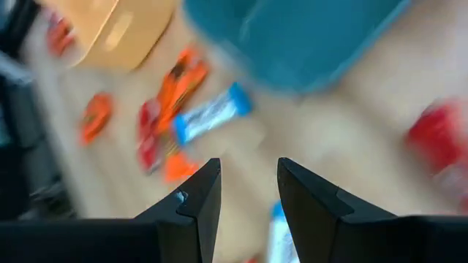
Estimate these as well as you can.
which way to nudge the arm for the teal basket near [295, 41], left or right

Right, I think.

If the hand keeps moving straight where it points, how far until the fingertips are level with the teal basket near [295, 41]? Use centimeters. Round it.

Close to 14 centimeters.

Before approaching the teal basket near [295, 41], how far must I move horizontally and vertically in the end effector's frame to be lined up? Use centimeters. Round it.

Go 5 centimeters right and 6 centimeters up.

